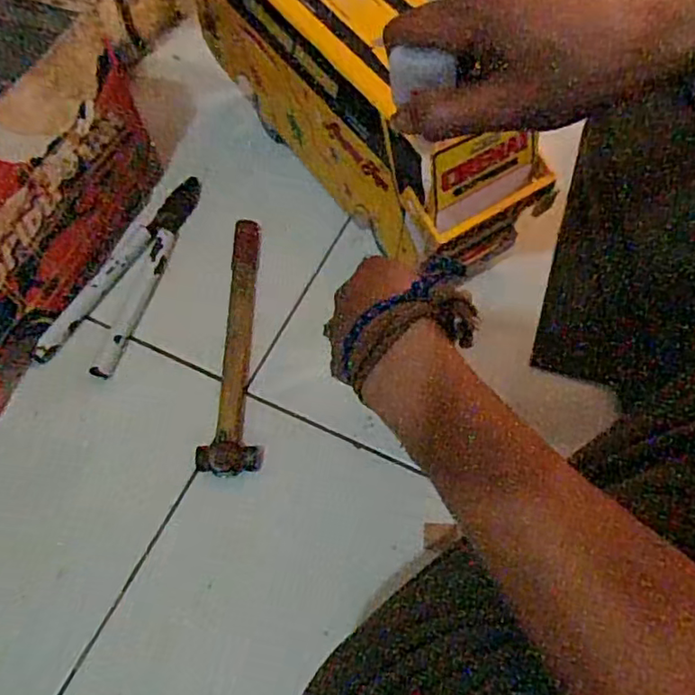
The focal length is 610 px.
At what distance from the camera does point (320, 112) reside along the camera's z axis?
1.574ft

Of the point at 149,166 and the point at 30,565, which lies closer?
the point at 30,565

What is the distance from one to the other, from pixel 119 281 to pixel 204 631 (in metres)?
0.305

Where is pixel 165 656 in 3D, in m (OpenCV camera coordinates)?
(-0.124, 0.210, 0.411)

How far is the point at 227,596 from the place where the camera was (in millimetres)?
429

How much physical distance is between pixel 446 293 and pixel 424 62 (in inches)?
4.43

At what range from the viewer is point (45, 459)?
0.486m

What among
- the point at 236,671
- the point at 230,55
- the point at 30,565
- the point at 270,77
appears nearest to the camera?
the point at 236,671

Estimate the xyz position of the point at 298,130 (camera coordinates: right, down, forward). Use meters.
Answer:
(-0.043, -0.190, 0.529)

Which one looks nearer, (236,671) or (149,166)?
(236,671)

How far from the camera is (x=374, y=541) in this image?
0.449 meters

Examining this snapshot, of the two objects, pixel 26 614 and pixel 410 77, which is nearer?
pixel 410 77

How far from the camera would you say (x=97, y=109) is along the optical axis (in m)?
0.497

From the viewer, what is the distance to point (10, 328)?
0.486 metres

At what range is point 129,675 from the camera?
0.408 m

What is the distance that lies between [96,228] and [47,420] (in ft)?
0.564

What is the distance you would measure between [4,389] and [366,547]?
0.319m

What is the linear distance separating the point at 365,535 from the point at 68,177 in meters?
0.365

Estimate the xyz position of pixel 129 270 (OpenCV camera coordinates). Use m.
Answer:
(-0.198, -0.070, 0.549)

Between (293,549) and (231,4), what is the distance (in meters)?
0.448

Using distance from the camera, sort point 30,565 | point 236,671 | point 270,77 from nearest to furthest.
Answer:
point 236,671, point 30,565, point 270,77

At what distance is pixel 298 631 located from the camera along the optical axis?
0.418 metres

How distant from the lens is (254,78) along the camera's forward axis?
0.554 m
